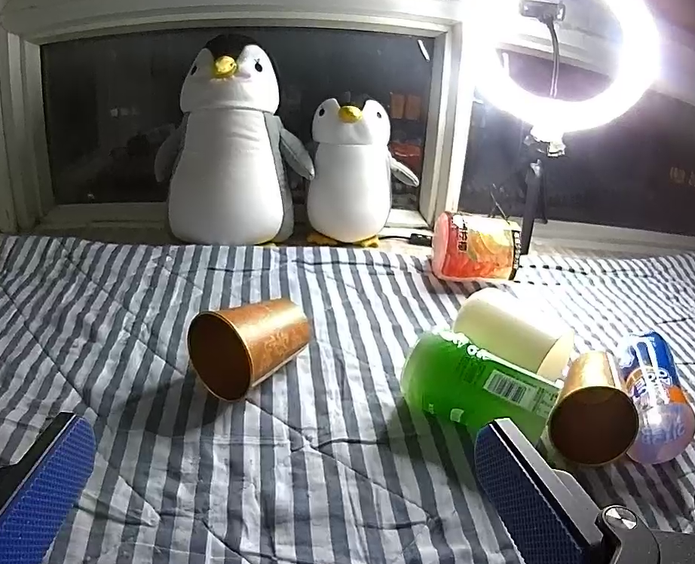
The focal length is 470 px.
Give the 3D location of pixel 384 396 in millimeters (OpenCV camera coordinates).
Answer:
(32, 95, 379)

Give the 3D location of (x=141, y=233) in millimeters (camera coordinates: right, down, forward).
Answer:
(-309, -75, 647)

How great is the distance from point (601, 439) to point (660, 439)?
5.4cm

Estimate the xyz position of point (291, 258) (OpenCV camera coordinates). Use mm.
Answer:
(-71, -29, 583)

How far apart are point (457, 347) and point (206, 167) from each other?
40.0 cm

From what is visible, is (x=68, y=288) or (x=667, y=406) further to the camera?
(x=68, y=288)

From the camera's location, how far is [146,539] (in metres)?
0.230

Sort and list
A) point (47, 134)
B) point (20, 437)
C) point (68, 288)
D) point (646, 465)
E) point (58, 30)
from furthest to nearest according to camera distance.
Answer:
point (47, 134) → point (58, 30) → point (68, 288) → point (646, 465) → point (20, 437)

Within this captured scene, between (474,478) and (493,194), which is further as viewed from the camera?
(493,194)

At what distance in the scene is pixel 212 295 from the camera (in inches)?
19.55

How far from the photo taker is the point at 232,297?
19.62 inches

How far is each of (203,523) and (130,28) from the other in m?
0.669

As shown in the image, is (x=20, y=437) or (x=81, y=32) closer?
(x=20, y=437)

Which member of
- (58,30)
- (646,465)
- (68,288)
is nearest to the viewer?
(646,465)

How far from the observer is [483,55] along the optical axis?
54.9 centimetres

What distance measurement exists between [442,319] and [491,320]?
0.366 feet

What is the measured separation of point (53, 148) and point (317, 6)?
0.503m

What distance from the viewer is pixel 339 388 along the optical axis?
15.20 inches

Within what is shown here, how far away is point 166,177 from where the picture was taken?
601mm

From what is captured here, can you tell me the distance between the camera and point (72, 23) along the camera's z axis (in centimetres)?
52.4

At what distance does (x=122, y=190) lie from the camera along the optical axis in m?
0.718

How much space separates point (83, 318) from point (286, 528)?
1.015ft

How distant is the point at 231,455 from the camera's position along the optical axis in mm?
302
